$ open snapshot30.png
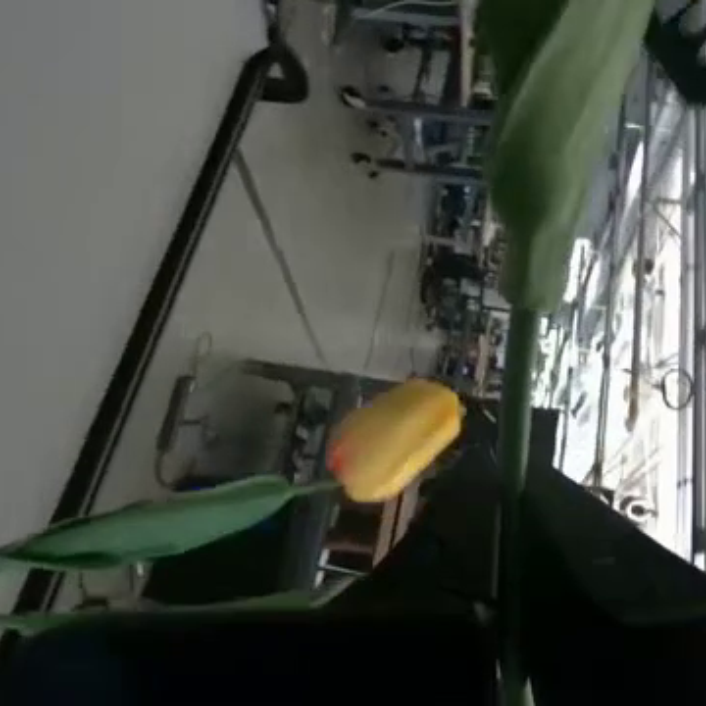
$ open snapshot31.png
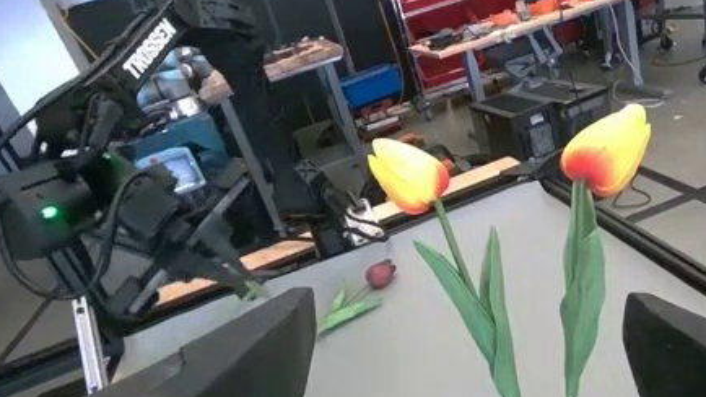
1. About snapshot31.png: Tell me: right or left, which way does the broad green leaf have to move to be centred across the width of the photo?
left
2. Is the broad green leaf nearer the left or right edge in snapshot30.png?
right
